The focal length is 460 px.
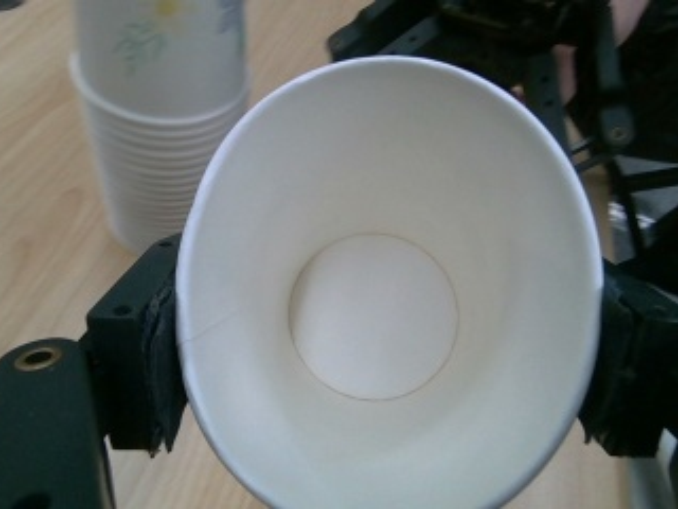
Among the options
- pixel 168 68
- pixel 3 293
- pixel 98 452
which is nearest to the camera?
pixel 98 452

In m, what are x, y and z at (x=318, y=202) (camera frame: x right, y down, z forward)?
(-0.005, -0.013, 0.112)

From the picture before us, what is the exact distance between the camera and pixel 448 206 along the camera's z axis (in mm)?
107

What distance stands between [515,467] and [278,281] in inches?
2.67

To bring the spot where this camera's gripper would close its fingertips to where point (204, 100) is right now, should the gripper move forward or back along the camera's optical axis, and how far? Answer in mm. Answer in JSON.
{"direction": "forward", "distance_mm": 63}

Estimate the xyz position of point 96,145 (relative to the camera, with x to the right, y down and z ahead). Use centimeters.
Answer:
(-10.8, -4.8, 19.8)

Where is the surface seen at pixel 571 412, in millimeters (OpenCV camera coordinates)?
(38, 26, 76)

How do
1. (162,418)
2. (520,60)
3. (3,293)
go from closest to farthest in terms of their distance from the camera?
(162,418) → (520,60) → (3,293)

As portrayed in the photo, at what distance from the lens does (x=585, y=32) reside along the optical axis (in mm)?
182

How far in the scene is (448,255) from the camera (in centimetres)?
12.0

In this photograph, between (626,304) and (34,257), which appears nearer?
(626,304)

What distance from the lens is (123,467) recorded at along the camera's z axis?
7.66 inches

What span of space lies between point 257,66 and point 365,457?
13.64 inches

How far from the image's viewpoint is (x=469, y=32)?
19.2cm

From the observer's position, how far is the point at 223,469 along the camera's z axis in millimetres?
206

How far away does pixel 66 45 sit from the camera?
0.33 meters

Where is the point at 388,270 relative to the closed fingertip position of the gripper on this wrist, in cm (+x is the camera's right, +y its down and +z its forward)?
(1.0, -0.3, 1.6)

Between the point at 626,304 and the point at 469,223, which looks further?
the point at 469,223

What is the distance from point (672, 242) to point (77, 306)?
1.460 feet

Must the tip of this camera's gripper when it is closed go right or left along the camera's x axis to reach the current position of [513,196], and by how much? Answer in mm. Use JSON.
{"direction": "right", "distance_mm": 30}

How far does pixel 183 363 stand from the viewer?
0.253 ft

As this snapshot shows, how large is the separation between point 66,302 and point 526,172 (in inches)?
8.91

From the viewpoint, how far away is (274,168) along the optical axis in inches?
3.64

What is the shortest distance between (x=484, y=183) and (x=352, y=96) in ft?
0.10

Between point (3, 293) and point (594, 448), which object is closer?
point (3, 293)

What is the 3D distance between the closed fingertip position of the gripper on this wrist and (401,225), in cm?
2.3
